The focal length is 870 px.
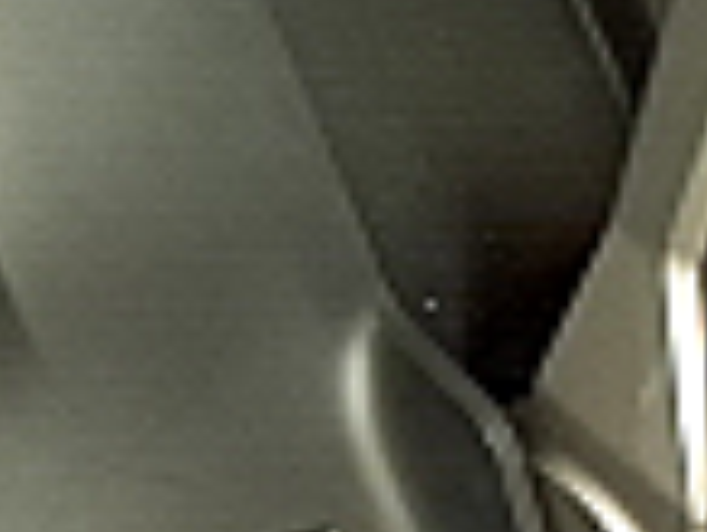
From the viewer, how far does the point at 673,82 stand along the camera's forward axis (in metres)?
0.237

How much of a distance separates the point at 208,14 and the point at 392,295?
0.125 metres

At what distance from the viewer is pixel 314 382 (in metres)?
0.327

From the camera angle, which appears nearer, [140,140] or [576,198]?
[140,140]

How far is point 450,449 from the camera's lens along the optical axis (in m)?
0.327

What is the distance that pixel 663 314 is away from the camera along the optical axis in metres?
0.267

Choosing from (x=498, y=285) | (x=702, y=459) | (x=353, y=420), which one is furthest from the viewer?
(x=498, y=285)

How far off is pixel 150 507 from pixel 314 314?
8.7 cm

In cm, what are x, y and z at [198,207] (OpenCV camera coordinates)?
(-5.3, -2.1, 31.0)

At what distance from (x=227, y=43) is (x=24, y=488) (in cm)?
16.4

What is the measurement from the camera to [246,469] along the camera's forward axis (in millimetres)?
314

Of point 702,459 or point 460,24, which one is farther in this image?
point 460,24

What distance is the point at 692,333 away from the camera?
26.3cm

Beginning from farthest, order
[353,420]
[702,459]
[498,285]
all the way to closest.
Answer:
[498,285] → [353,420] → [702,459]

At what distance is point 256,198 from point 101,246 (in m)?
0.057

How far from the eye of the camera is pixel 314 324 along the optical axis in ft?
1.074

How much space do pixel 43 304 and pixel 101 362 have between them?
1.04 inches

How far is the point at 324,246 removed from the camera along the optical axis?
1.085 ft

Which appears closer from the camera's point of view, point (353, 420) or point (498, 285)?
point (353, 420)

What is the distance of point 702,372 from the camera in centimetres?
26.6

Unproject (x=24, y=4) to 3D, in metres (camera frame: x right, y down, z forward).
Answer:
(-0.104, -0.083, 0.283)

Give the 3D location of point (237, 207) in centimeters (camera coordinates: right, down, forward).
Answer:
(-4.1, -2.1, 31.7)
